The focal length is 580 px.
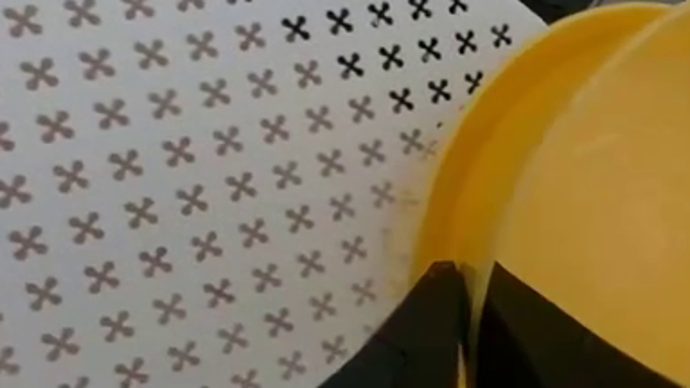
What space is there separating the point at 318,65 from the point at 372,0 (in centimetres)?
2.3

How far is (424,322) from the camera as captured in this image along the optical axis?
3.03 inches

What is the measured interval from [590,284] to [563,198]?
0.024 metres

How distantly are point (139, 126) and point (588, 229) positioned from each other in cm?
10.5

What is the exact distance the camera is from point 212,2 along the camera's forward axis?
0.137 m

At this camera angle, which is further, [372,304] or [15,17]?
[372,304]

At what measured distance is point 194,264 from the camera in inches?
5.35

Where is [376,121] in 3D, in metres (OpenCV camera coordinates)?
(0.008, -0.019, 0.149)

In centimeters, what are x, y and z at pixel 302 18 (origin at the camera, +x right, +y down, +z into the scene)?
(-1.0, -4.3, 14.4)

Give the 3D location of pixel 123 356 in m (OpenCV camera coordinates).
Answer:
(-0.048, 0.035, 0.131)

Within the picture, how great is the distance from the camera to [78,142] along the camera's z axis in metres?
0.129

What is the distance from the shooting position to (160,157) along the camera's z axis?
0.439 ft

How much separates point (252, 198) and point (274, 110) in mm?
22

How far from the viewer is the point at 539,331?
0.073m

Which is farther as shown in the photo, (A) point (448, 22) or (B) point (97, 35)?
(A) point (448, 22)

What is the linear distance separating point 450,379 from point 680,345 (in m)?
0.109

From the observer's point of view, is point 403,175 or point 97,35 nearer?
point 97,35

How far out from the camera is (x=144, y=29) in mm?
133

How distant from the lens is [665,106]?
0.125 meters

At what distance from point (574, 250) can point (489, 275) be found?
0.159ft

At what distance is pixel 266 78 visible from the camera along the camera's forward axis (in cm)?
14.1
